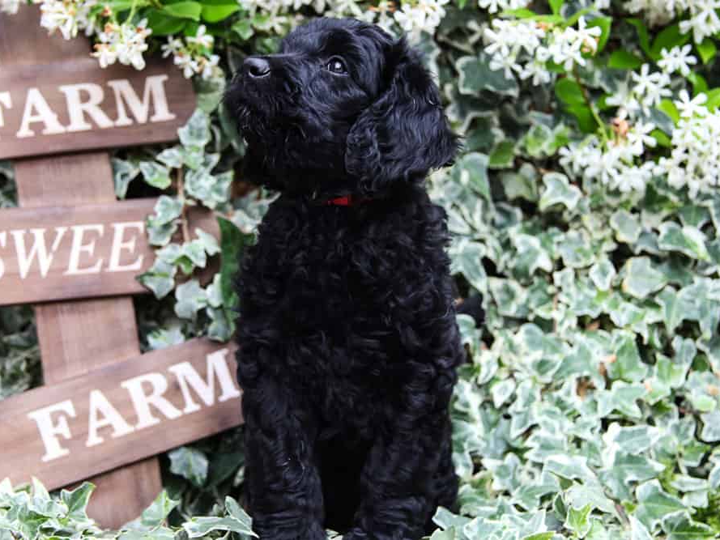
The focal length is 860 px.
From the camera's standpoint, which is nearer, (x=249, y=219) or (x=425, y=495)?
(x=425, y=495)

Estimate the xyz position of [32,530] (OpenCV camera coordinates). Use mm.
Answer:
(-689, 549, 1796)

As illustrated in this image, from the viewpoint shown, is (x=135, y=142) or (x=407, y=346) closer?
(x=407, y=346)

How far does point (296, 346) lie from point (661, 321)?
1.29 metres

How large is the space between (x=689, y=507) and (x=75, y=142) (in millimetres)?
1822

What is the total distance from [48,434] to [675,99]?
2019 millimetres

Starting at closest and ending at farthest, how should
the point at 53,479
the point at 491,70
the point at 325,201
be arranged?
the point at 325,201, the point at 53,479, the point at 491,70

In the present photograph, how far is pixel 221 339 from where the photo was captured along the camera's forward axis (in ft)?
7.53

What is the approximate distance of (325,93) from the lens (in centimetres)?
163

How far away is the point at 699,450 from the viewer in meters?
2.31

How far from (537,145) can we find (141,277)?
1.23 metres

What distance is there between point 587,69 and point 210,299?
130 cm

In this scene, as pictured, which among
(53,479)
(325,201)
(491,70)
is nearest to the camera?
(325,201)

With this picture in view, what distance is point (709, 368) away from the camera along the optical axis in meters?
2.57

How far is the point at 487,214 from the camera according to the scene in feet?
8.74

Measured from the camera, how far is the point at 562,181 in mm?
2589

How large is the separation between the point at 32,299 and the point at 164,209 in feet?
1.36

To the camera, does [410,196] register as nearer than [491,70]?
Yes

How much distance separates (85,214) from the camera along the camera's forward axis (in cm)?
226

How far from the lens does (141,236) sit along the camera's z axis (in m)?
2.31

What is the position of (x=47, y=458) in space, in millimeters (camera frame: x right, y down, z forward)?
(-777, 469, 2123)

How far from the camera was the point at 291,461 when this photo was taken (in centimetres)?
179

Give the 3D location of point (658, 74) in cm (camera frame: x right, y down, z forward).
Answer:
(84, -55, 246)
